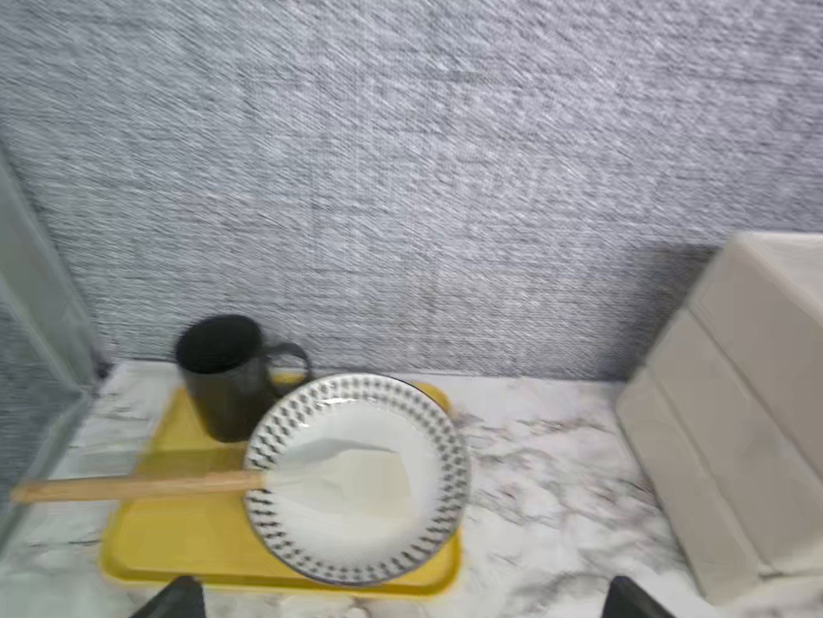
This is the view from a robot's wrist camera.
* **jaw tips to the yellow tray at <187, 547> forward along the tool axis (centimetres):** 18.0
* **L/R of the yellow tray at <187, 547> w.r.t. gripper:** left
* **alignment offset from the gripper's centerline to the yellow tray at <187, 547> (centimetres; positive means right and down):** (-17.4, 19.8)
